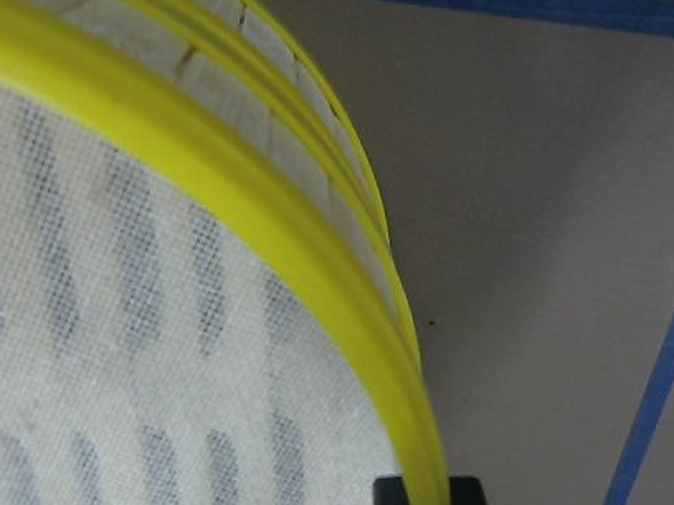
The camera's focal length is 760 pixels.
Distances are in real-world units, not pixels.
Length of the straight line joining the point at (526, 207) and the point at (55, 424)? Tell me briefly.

Roughly 152 millimeters.

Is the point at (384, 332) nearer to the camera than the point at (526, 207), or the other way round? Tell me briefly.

Should be the point at (384, 332).

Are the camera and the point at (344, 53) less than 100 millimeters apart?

no

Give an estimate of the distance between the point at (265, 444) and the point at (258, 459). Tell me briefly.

That's roughly 4 millimeters.

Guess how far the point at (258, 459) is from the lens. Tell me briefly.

About 162 millimeters.

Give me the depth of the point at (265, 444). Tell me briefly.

160 millimeters from the camera.

